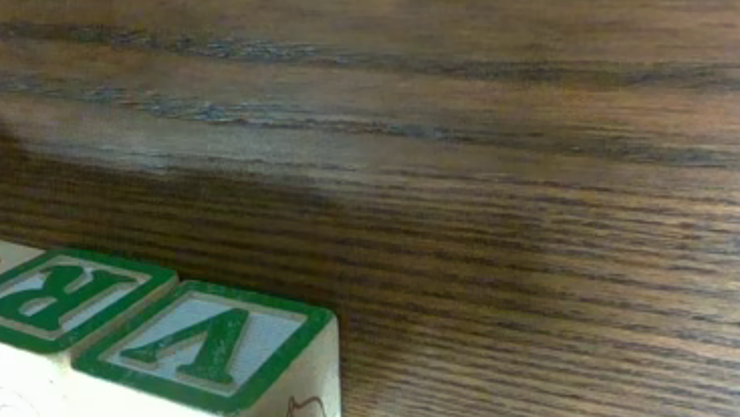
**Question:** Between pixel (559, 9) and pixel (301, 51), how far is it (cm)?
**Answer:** ~3.5 centimeters

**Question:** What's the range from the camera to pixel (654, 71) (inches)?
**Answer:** ~3.1 inches

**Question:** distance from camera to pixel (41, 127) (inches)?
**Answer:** ~4.7 inches

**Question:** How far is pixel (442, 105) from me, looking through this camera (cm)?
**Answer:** ~8.8 centimeters

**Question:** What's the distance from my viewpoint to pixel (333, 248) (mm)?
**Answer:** ~102 millimeters

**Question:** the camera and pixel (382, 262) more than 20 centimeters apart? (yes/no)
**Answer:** no

